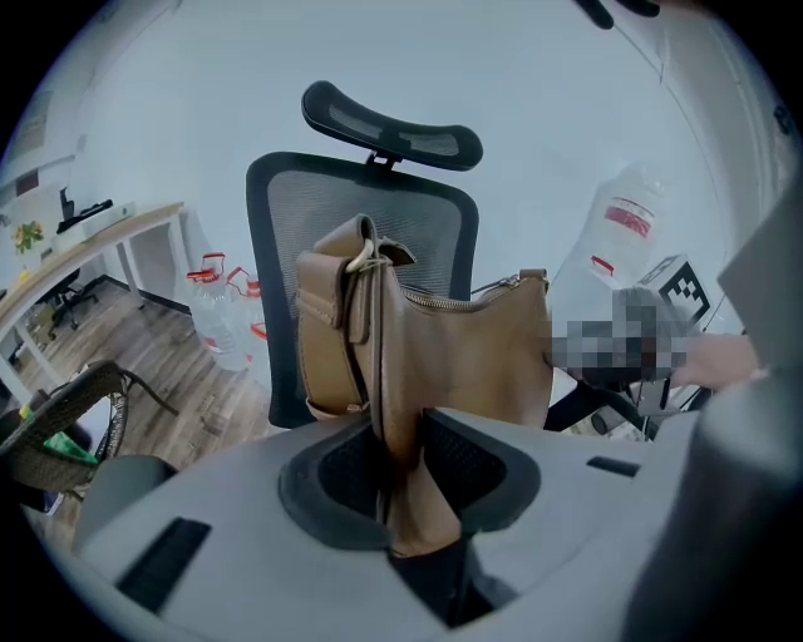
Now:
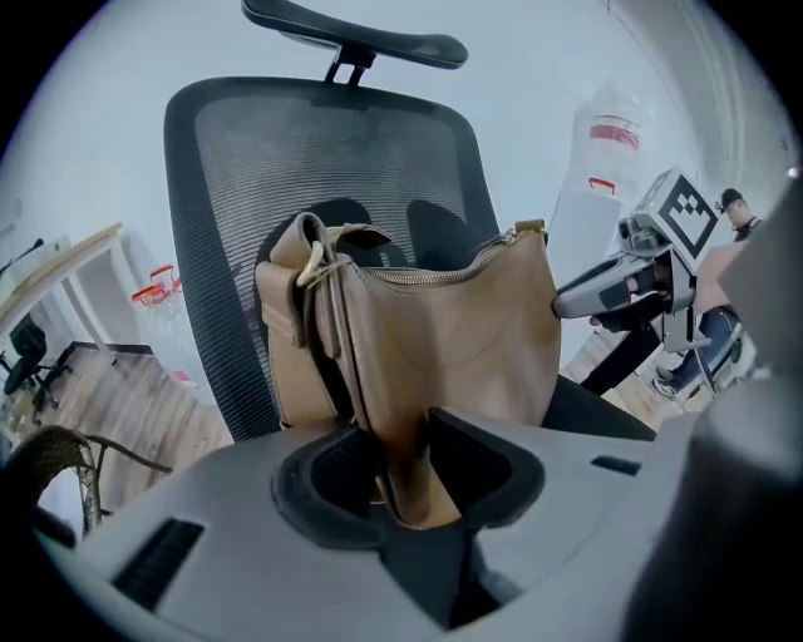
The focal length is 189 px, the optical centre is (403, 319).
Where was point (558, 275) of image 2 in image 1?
hidden
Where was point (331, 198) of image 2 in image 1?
hidden
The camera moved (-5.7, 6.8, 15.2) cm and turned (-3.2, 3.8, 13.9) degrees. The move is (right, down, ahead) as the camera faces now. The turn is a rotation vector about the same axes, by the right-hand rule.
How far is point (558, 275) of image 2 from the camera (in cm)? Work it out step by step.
Match in image 1: hidden, so can't triangulate
Estimated depth ≈ 63.8 cm
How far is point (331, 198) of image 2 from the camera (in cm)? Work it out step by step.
Match in image 1: hidden, so can't triangulate
Estimated depth ≈ 17.2 cm
